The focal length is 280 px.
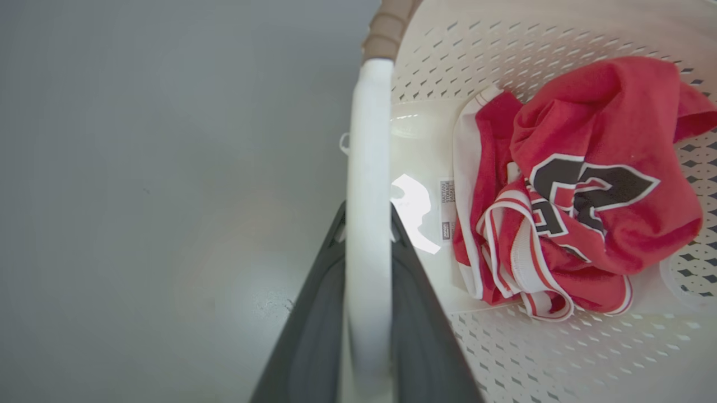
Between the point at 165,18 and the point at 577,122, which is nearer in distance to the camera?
the point at 577,122

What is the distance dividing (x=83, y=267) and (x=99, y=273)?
0.015 meters

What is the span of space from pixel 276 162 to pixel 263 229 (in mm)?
60

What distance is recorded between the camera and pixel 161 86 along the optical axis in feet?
0.744

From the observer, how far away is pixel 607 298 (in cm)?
18.2

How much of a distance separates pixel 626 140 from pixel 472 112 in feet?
0.335

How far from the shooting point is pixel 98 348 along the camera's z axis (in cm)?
22.7

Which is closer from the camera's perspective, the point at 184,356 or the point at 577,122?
the point at 577,122

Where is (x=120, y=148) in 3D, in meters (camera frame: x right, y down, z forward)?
(-0.199, -0.037, 0.225)

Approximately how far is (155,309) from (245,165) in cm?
14.7

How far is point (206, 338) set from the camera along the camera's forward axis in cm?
23.9

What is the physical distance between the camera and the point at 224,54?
9.09 inches

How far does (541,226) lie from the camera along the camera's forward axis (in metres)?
0.167

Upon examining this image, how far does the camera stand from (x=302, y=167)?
24.8 cm

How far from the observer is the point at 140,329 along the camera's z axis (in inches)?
9.06

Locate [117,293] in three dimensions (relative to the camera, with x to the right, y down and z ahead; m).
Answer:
(-0.205, 0.087, 0.227)

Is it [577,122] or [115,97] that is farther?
[115,97]

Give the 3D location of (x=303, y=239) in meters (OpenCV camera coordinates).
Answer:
(-0.048, 0.042, 0.247)

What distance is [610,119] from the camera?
0.134 m

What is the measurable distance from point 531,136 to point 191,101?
257 millimetres

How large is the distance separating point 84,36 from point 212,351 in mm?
294
